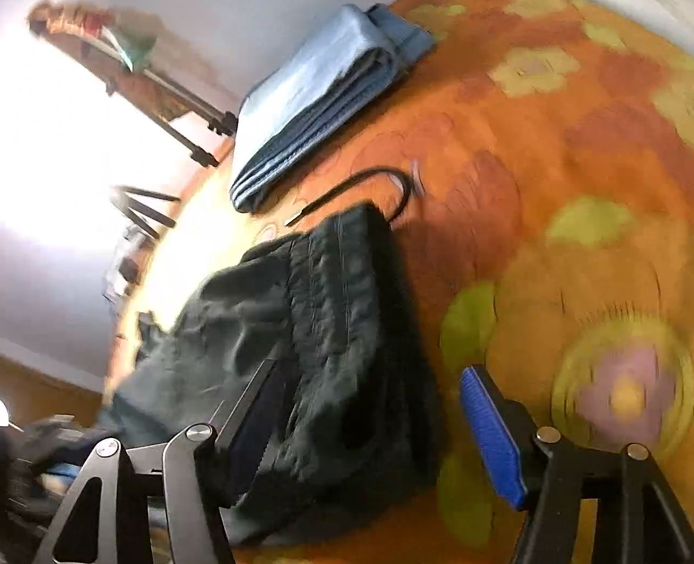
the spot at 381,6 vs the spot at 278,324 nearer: the spot at 278,324
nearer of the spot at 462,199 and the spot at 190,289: the spot at 462,199
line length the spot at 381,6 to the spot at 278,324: 40.7cm
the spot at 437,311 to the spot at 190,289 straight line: 32.0cm
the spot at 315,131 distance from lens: 27.1cm
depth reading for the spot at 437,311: 15.1cm
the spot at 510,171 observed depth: 15.2cm
